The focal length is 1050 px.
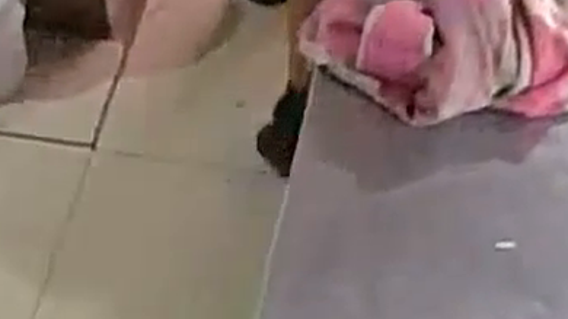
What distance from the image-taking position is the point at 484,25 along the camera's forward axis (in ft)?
2.237

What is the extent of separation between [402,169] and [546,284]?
120 millimetres

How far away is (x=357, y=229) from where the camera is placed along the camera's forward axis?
67.3 cm

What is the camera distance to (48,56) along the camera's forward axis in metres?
1.956

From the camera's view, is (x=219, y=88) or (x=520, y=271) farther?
(x=219, y=88)

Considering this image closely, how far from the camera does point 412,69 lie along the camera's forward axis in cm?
71.2

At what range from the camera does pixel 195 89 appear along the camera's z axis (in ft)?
6.077

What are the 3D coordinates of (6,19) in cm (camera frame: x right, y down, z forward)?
(-44.6, -22.4, 169.9)

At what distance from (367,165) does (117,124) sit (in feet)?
3.894

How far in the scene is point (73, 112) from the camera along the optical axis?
1847mm

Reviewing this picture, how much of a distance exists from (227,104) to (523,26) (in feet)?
3.751

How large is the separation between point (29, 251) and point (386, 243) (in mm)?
1156

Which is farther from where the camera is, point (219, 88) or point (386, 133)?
point (219, 88)

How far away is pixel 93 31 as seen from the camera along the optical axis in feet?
6.351

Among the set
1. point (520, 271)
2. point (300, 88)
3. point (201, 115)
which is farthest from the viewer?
point (201, 115)

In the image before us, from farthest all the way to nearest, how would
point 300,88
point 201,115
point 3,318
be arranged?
point 201,115 → point 3,318 → point 300,88

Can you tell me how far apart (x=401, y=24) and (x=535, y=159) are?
0.420 ft

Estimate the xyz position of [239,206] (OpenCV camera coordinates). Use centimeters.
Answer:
(-7.2, 7.6, 170.7)

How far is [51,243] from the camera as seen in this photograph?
1721 mm

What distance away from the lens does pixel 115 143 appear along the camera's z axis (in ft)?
5.954

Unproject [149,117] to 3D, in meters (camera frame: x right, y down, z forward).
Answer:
(-0.235, -0.073, 1.833)

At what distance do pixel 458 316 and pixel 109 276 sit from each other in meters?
1.112

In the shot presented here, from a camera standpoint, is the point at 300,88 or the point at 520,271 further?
the point at 300,88
